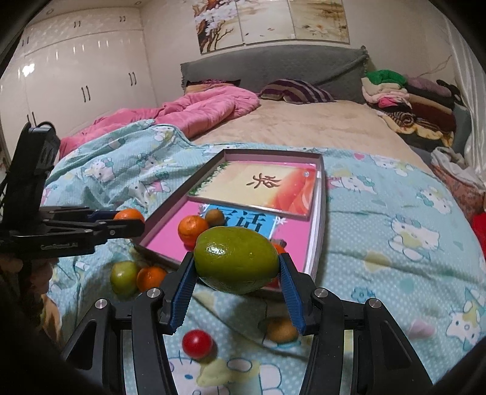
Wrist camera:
width of the green oval fruit in scene: 5.1 cm
the green oval fruit camera distance: 10.0 cm
